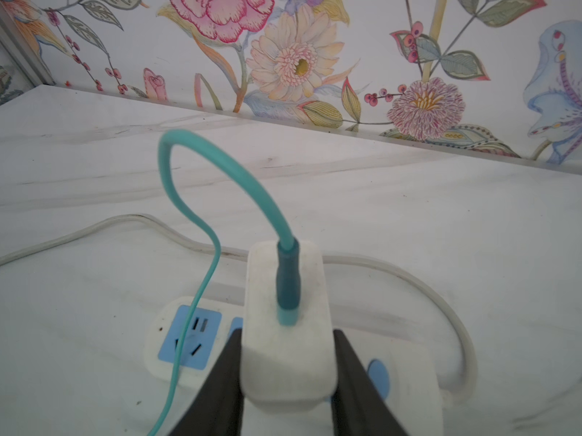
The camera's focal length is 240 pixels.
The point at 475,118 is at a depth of thirty-two centimetres.
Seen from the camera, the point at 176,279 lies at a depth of twenty-two centimetres.
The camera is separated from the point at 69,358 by nineteen centimetres.
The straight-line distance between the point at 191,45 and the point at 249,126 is fourteen centimetres.
